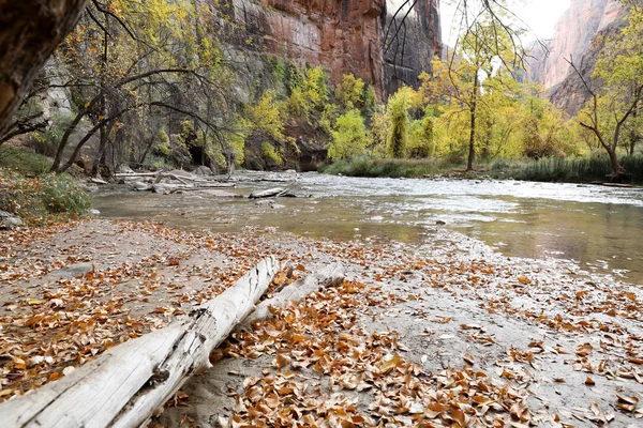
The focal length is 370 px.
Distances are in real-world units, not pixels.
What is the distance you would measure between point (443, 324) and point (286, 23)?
71985 mm

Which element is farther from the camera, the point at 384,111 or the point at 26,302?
the point at 384,111

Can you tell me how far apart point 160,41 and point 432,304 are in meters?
10.3

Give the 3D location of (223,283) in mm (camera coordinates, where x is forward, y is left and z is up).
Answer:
(5129, 1373, -968)

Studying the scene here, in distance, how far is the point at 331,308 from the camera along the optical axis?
4406mm

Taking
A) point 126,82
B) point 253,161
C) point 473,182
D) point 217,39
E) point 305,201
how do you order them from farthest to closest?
1. point 253,161
2. point 473,182
3. point 305,201
4. point 126,82
5. point 217,39

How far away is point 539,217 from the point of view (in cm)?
1197

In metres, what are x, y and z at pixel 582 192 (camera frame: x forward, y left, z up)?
(19.77, -14.08, 1.19)

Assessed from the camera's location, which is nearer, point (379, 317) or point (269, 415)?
point (269, 415)

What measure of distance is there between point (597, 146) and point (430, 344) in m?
47.4

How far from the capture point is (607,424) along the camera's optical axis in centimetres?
257

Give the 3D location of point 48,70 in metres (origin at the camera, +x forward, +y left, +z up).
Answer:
(9.54, 7.10, 3.75)

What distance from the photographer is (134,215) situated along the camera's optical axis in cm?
1223

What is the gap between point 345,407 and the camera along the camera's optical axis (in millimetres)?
2670

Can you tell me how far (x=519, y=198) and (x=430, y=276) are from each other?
554 inches

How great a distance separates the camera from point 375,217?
1220 centimetres

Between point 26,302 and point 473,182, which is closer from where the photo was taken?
point 26,302

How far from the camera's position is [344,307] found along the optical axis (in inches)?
178

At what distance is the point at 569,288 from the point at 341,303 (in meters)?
3.50

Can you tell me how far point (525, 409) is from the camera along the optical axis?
266cm

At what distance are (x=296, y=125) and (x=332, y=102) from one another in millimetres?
13526

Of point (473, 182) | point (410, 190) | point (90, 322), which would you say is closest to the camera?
point (90, 322)

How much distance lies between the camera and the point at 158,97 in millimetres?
12633
